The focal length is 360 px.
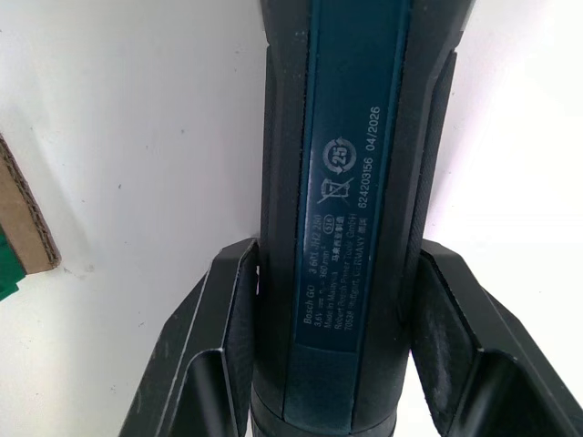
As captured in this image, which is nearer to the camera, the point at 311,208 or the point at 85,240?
the point at 311,208

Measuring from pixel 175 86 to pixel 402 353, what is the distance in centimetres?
8.5

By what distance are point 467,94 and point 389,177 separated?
0.040 metres

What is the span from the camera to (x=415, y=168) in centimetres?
6.7

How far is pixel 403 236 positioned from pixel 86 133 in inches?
3.44

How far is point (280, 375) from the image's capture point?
0.080 m

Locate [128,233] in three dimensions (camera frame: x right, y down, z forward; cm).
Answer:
(-4.9, 0.5, 10.7)

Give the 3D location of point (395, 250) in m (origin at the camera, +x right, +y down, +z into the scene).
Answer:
(0.020, 0.007, 0.069)

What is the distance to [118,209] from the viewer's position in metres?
0.105

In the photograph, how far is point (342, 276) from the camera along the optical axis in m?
0.070

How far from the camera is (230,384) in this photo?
0.207 ft

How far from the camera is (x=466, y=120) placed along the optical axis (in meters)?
0.090

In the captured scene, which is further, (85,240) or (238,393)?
(85,240)

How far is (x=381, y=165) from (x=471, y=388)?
42mm

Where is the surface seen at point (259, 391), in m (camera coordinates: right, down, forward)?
(-0.008, 0.042, 0.085)

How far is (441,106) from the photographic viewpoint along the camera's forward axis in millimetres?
68

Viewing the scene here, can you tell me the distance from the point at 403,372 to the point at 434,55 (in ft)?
0.225

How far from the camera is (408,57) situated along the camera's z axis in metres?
0.061

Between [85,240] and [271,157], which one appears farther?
[85,240]

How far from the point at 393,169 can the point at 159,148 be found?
2.54 inches

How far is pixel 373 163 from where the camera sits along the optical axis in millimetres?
65
